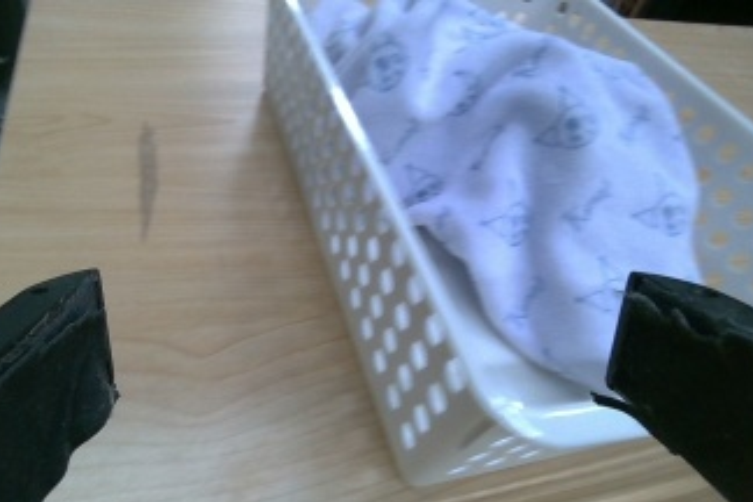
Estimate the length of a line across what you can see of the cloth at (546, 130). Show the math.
Real size: about 13.7 cm
Edge pixels: (421, 227), (633, 65)
Apparent size = sqrt((633 - 421)^2 + (227 - 65)^2) = 267 px
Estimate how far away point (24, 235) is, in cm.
22.8
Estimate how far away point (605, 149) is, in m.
0.222
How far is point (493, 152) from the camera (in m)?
0.242
